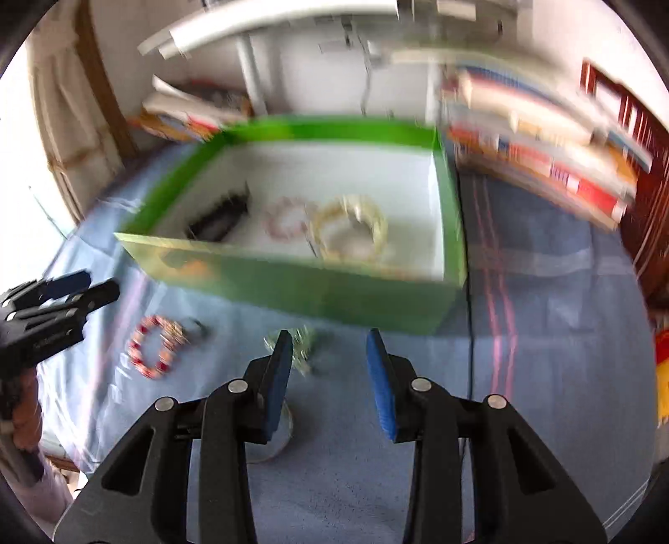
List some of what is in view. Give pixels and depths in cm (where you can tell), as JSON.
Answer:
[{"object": "black band", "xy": [222, 218]}, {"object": "pale pink bead bracelet", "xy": [287, 218]}, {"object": "white floor", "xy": [255, 229], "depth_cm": 25.6}, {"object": "cream bead ring", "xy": [351, 230]}, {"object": "thin clear ring", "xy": [276, 440]}]

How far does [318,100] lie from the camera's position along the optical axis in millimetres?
469

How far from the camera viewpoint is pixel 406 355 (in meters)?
0.17

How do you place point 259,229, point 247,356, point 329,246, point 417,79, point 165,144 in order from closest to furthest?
point 247,356, point 329,246, point 259,229, point 417,79, point 165,144

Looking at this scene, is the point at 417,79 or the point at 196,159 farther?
the point at 417,79

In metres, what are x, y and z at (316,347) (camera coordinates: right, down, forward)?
(-0.011, 0.055, 0.182)

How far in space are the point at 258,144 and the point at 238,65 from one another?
0.34 m

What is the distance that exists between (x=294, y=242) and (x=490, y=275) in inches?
7.32

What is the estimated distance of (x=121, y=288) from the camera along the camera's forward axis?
0.23 meters

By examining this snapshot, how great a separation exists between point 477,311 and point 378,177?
193 mm

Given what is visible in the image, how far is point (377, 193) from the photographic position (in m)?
0.28

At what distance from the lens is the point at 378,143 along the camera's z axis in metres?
0.26

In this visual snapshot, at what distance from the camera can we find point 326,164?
0.991 feet

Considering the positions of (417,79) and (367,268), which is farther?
(417,79)

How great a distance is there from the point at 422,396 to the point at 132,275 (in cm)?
31.8

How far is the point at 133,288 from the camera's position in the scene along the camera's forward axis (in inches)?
9.03

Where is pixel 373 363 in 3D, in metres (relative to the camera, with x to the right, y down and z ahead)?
(0.017, 0.037, 0.098)

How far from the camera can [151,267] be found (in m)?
0.20
